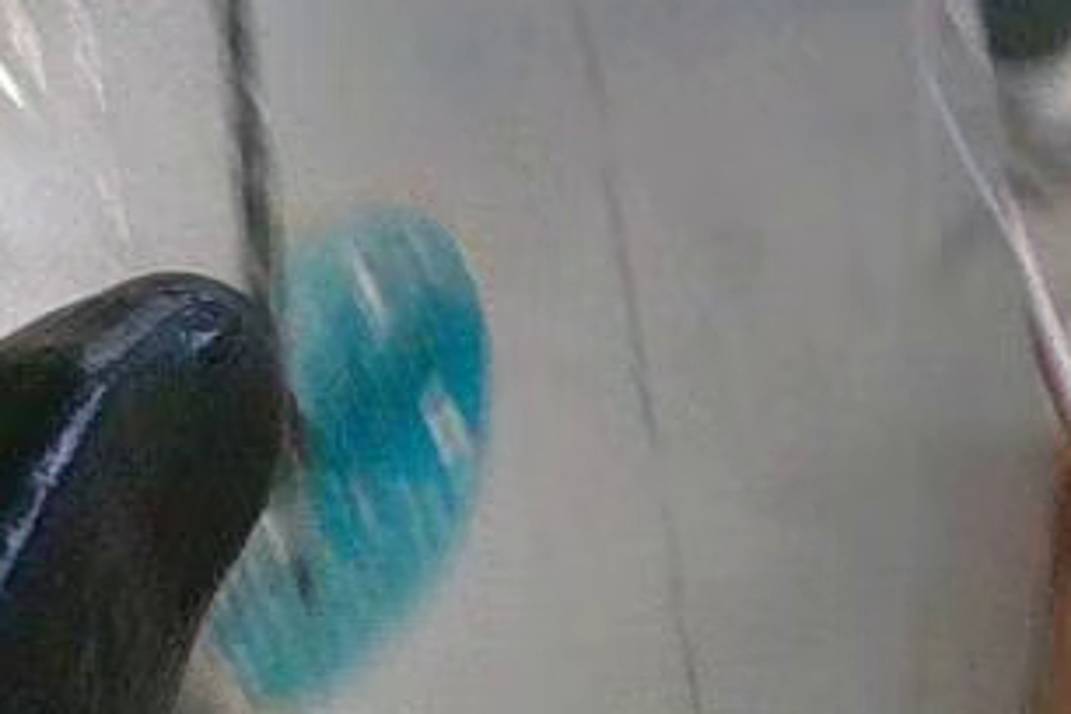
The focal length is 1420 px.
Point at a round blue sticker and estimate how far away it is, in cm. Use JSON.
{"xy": [362, 435], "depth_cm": 22.3}
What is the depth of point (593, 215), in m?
0.28
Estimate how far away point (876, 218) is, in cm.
44.8
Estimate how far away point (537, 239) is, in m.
0.26
